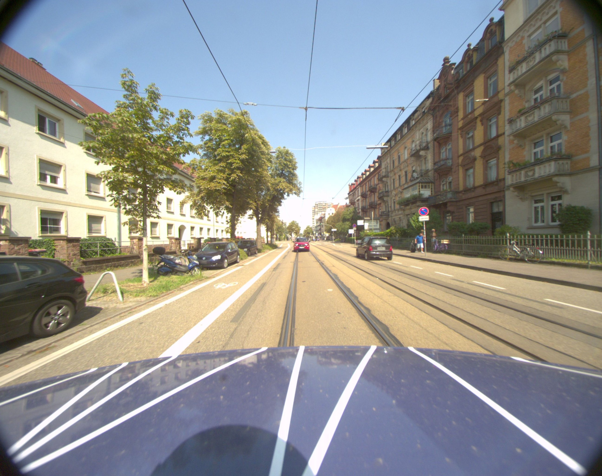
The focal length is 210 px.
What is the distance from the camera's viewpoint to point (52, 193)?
13.0 metres

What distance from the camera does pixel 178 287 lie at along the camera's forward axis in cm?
756

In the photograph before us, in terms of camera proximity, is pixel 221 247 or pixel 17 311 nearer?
pixel 17 311

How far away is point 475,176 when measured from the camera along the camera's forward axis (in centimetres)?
2011

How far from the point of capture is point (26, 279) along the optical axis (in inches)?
139

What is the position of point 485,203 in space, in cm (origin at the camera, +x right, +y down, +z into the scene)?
(1659, -336, 1917)

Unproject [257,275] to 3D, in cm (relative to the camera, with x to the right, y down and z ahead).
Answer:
(-206, 163, 982)

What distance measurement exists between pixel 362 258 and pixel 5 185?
20358mm

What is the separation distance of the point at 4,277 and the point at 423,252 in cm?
1997

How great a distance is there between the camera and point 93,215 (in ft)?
51.2

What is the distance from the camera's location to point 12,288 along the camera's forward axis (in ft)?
10.9

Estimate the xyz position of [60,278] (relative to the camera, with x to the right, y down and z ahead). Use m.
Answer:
(-4.62, 0.73, 4.03)

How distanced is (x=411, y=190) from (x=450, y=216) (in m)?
6.11

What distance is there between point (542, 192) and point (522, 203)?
1.36 metres

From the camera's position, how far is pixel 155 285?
779 cm

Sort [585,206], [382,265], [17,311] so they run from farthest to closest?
[585,206]
[382,265]
[17,311]

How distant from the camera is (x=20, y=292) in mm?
3389

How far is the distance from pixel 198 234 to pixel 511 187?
3502 cm

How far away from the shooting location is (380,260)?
1364 centimetres

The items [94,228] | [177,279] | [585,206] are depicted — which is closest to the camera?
[177,279]

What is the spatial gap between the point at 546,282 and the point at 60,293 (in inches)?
510

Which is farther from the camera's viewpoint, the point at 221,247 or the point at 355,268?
the point at 221,247

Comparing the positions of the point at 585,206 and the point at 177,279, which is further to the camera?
the point at 585,206
